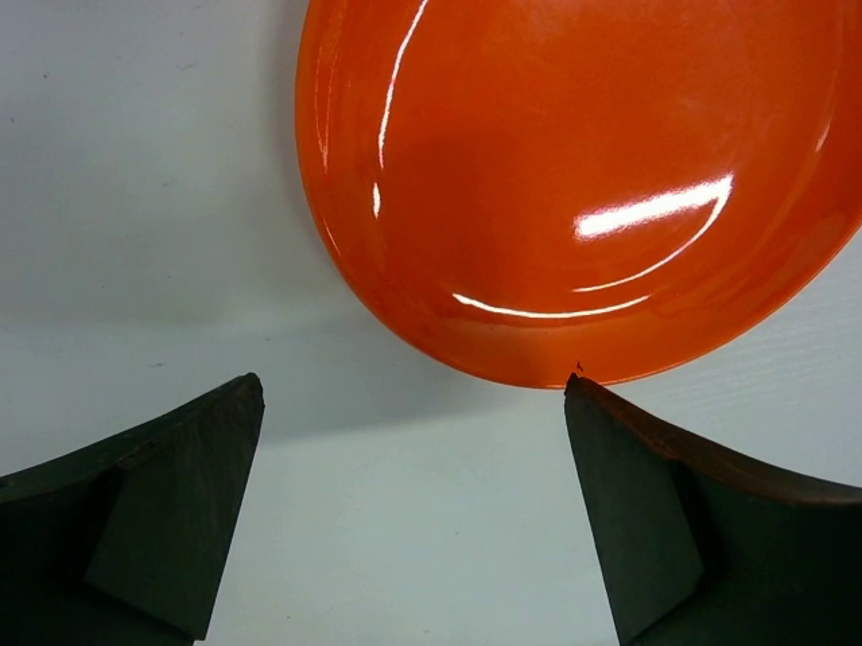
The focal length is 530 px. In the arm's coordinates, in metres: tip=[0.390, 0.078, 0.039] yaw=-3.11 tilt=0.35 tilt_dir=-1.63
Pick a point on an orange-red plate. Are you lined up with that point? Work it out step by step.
Orange-red plate: pixel (581, 175)
Where the gripper would land: (412, 337)
Error right in the image ≈ 0.049 m
Error up in the image ≈ 0.052 m
Image right, in the arm's axes = (cos(yaw), sin(yaw)) = (cos(-3.11), sin(-3.11)) = (-1.000, -0.032)
Image up, in the arm's axes = (-sin(yaw), cos(yaw)) = (0.032, -1.000)
Move = error right × image right + error up × image up = 0.049 × (-1.000, -0.032) + 0.052 × (0.032, -1.000) = (-0.047, -0.054) m
New position = tip + move = (0.390, 0.078) + (-0.047, -0.054) = (0.343, 0.024) m
Distance to move = √((-0.047)² + (-0.054)²) = 0.072 m
Lined up (within 0.02 m)? 0.072 ≥ 0.02, so no
